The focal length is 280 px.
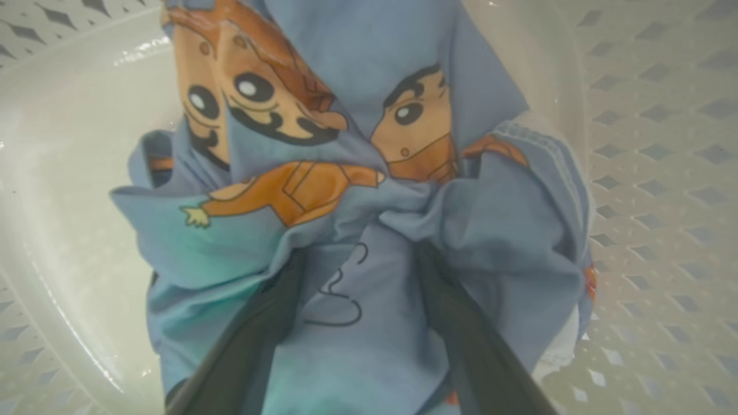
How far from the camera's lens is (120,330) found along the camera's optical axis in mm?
140

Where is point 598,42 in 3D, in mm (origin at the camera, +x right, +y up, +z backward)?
(96, 67, -113)

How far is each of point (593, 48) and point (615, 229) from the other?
0.088 meters

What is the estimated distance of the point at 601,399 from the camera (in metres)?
0.164

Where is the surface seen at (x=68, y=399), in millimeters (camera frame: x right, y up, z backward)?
(-150, -99, -130)

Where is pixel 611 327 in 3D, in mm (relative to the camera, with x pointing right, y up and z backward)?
(141, -72, -158)

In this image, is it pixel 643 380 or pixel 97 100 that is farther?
pixel 643 380

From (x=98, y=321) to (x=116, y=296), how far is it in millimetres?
20

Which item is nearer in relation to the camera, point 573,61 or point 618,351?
point 573,61

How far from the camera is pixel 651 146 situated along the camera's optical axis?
0.398ft

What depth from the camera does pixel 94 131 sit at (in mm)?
112

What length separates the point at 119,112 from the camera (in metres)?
0.109

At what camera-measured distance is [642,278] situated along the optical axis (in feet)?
0.469

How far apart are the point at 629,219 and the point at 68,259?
0.275 metres

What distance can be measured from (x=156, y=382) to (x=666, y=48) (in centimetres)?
29.1

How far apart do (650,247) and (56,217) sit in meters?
0.289

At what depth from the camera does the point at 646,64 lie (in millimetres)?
112

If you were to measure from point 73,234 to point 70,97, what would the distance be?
6.5 centimetres

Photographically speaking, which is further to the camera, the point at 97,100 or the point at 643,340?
the point at 643,340

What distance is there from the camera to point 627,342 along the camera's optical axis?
156 mm

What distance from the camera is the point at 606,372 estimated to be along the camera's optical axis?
0.163 m
